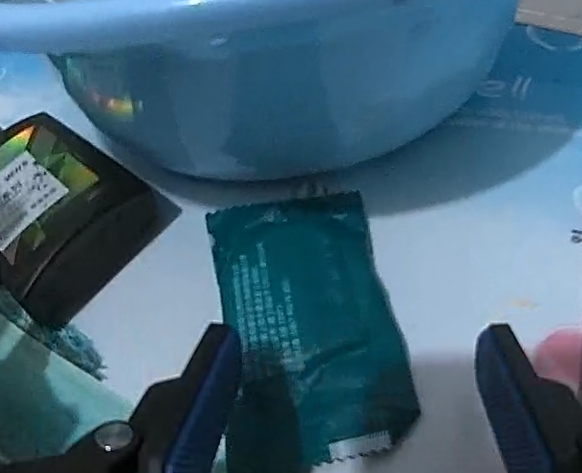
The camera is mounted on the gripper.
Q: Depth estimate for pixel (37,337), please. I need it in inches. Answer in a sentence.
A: Pixel (37,337) appears at a camera distance of 6.5 inches.
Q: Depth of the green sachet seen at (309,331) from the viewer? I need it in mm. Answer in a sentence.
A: The distance between the lens and the green sachet seen at (309,331) is 144 millimeters.
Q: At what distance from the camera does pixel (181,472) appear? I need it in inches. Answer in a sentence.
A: In this image, the depth of pixel (181,472) is roughly 3.1 inches.
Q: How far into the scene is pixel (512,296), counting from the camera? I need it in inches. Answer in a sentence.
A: From the viewpoint of this photo, pixel (512,296) is 5.9 inches away.
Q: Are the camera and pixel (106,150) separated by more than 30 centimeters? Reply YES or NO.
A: NO
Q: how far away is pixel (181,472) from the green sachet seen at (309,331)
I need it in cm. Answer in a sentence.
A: The distance from the green sachet seen at (309,331) to pixel (181,472) is 7.0 centimeters.
